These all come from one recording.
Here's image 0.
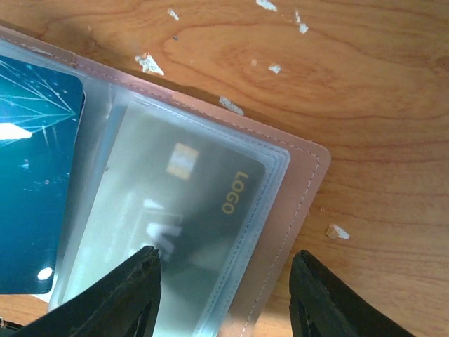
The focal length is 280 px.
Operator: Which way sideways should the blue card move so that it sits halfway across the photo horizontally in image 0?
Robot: Right.
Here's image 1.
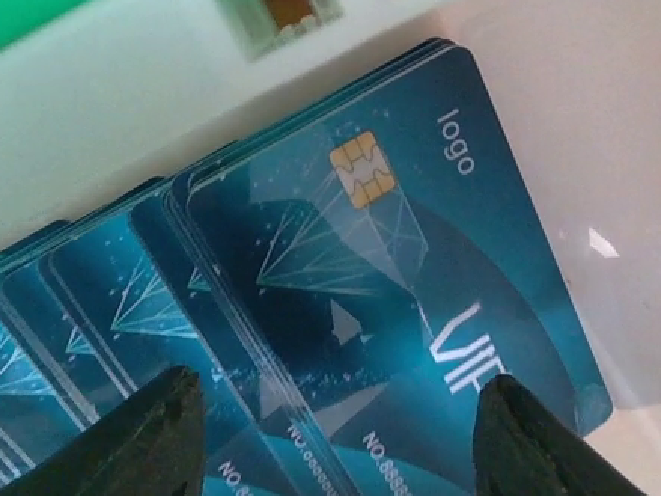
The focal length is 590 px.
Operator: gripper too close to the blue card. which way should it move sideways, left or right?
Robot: Left.
